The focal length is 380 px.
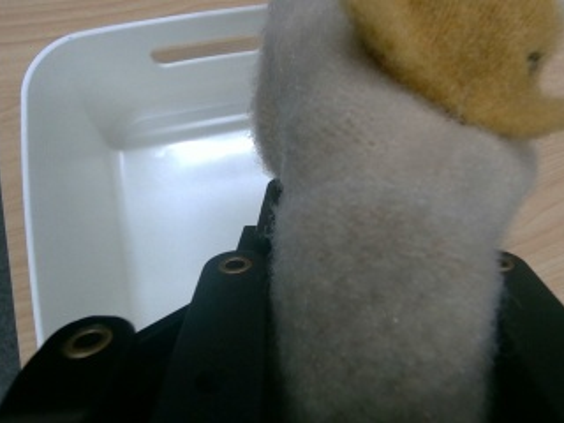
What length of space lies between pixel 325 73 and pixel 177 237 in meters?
0.242

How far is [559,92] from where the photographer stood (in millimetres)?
318

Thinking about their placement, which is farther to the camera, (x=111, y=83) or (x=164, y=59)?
(x=164, y=59)

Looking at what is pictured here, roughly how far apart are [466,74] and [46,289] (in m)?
0.228

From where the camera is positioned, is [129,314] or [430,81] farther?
[129,314]

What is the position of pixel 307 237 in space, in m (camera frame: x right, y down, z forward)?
(0.005, 0.004, 0.067)

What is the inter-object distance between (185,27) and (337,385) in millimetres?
233

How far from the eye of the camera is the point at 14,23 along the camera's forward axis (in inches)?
12.75

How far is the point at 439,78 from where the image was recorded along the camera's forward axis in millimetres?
69

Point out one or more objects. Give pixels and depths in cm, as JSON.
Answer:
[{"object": "toy", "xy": [385, 265], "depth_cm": 6.2}]

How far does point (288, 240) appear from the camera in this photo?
71mm

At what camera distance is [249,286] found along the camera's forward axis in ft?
0.248

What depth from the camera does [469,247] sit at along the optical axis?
6.2 cm

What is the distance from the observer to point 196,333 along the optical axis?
0.064 metres

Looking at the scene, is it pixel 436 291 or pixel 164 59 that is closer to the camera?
pixel 436 291

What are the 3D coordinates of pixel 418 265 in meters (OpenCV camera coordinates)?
(0.022, 0.009, 0.061)

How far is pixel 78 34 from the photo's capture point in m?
0.228

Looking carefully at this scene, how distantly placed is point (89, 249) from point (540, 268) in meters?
0.336
